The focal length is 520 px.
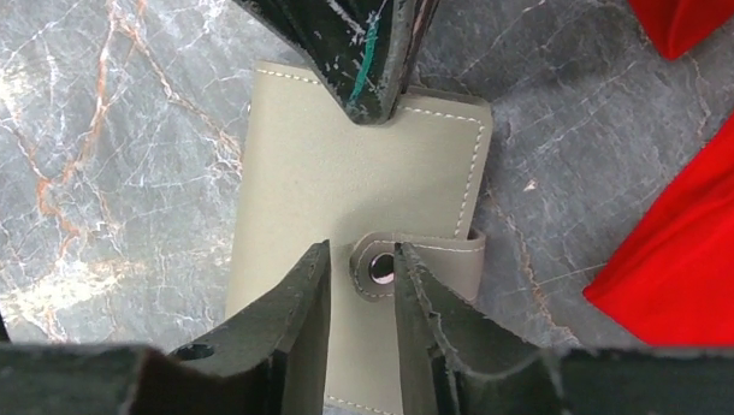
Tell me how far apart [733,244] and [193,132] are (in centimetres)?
17.6

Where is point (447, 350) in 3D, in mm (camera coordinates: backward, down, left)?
(-75, 20, -11)

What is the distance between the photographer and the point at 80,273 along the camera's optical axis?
205 millimetres

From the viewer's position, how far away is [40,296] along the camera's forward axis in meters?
0.210

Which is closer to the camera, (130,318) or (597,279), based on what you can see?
(597,279)

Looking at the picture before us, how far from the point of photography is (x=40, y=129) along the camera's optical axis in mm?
195

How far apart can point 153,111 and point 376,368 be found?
0.119 metres

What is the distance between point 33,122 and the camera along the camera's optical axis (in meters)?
0.195

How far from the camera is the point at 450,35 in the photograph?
0.164 m

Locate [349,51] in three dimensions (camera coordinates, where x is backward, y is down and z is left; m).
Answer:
(-0.125, -0.038, 0.004)

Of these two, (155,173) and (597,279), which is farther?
(155,173)

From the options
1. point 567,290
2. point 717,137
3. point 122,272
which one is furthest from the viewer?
point 122,272

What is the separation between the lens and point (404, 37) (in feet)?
0.368

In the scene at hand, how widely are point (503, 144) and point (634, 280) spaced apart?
0.189 feet

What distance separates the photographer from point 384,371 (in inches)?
6.65

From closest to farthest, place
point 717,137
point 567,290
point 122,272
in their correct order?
point 717,137
point 567,290
point 122,272

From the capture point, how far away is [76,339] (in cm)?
21.1

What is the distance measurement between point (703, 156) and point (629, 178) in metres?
0.021

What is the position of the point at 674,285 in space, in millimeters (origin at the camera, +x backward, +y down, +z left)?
(-156, 23, -93)

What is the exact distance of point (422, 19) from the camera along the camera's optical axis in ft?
0.382

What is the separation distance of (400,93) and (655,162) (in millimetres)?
85

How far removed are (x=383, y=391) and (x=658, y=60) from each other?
0.441ft

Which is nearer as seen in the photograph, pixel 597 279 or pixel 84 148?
pixel 597 279
